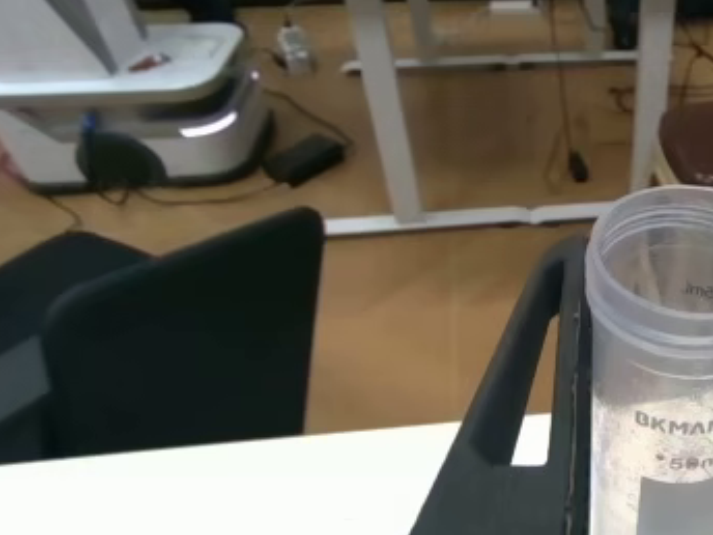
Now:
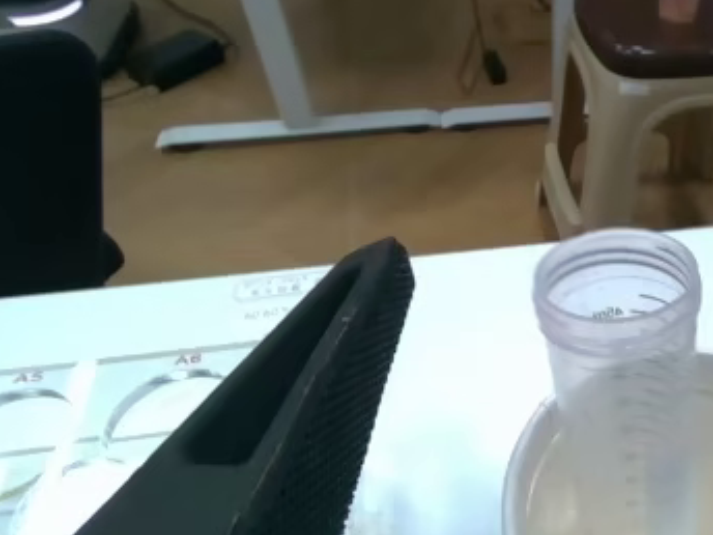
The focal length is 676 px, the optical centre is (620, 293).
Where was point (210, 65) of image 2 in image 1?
[331, 163]
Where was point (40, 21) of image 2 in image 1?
[206, 132]
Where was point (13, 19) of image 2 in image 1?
[184, 131]
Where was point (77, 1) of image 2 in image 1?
[232, 113]
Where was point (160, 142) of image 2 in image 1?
hidden
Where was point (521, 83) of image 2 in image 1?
[601, 182]
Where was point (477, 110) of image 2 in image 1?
[562, 208]
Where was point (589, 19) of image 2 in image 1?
[673, 150]
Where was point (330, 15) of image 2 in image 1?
[433, 118]
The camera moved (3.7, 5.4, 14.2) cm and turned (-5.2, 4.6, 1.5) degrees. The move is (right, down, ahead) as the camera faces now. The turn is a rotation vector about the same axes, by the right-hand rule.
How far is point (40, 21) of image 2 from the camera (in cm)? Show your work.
Same point in image 1: (206, 132)
Lens distortion: too large to triangulate
Depth by eye ≈ 143.8 cm
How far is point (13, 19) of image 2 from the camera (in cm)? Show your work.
Same point in image 1: (184, 131)
Lens distortion: too large to triangulate
Depth by eye ≈ 142.5 cm
